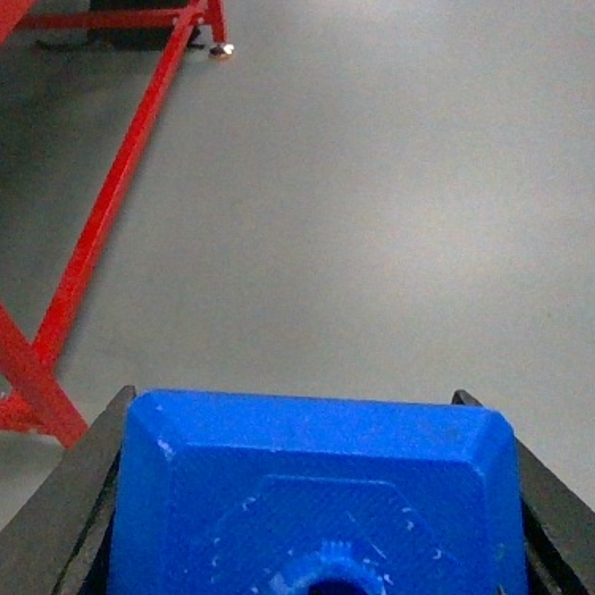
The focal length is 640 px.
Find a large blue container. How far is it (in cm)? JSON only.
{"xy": [264, 505], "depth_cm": 6.6}
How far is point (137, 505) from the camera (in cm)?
6.3
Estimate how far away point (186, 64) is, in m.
2.051
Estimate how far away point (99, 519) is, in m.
0.066
